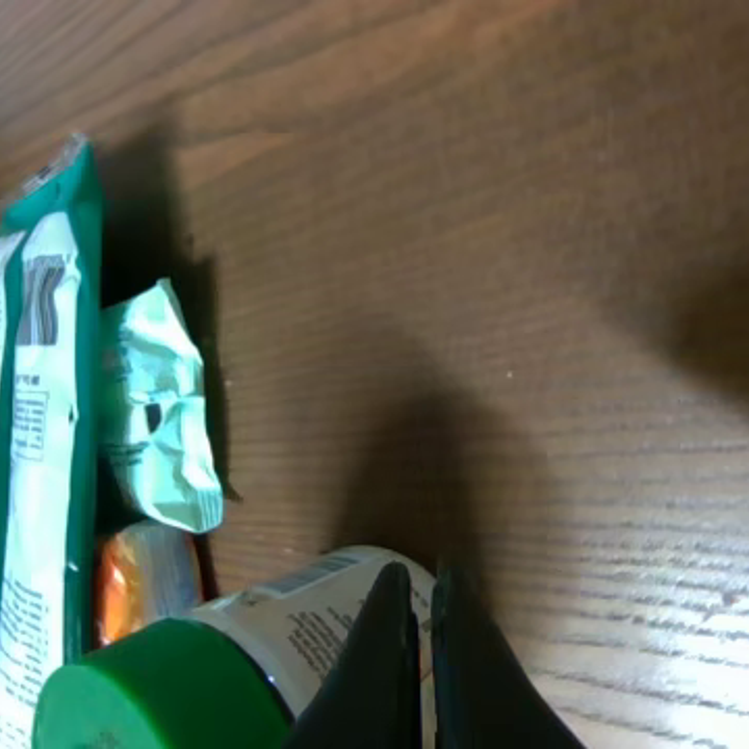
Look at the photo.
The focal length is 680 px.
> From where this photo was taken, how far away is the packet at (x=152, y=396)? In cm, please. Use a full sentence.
In this image, the depth of the packet at (x=152, y=396) is roughly 22.1cm.
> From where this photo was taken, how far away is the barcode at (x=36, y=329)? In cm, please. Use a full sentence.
In this image, the depth of the barcode at (x=36, y=329) is roughly 22.6cm.
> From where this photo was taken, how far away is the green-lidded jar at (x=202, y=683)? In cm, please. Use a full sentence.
In this image, the depth of the green-lidded jar at (x=202, y=683) is roughly 11.5cm.
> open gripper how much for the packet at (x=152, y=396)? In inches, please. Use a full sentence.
The packet at (x=152, y=396) is approximately 1.4in in width.
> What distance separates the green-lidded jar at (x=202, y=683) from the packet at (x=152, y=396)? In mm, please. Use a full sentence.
Going straight from the green-lidded jar at (x=202, y=683) to the packet at (x=152, y=396) covers 125mm.
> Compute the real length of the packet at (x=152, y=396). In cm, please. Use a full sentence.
The actual length of the packet at (x=152, y=396) is close to 7.4cm.
